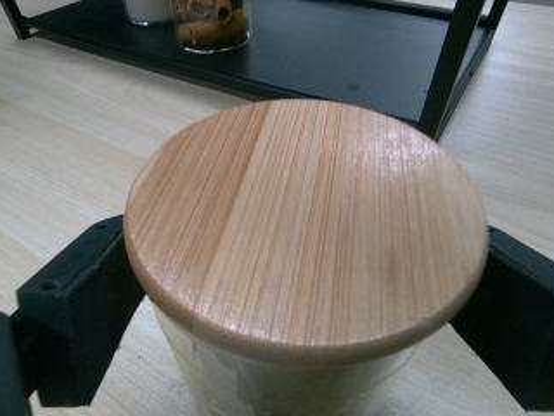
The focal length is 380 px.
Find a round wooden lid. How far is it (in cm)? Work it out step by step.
Location: (307, 224)
Edges: (125, 233), (487, 233)
Apparent size = 487 - 125 = 362 px
Actual size ≈ 6.9 cm
Distance from the camera = focal length · actual size / apparent size = 380 · 6.9 / 362 = 7.2 cm
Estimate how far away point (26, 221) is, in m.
0.219
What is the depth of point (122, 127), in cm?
28.9
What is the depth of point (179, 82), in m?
0.337
